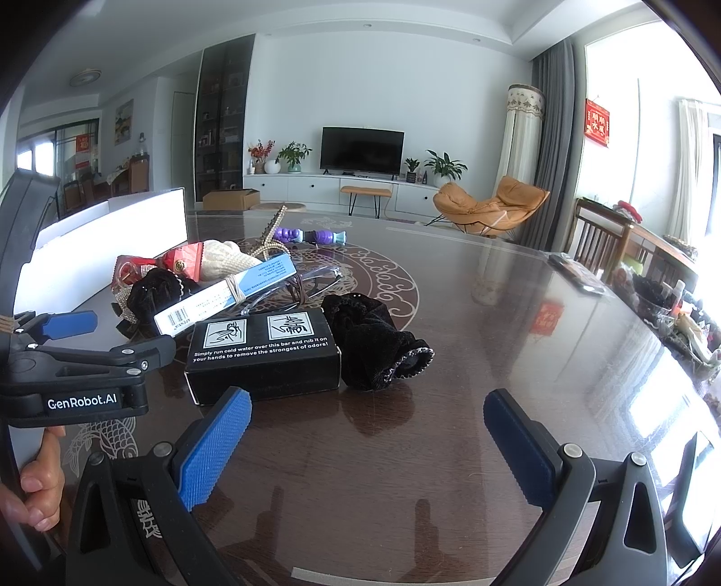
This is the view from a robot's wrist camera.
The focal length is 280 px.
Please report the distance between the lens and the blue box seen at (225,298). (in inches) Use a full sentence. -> The camera is separated from the blue box seen at (225,298) by 8.0 inches.
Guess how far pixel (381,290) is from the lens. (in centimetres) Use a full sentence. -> Pixel (381,290) lies at roughly 31.0 centimetres from the camera.
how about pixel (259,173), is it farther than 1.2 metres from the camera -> Yep.
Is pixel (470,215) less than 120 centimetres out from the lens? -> Nope.
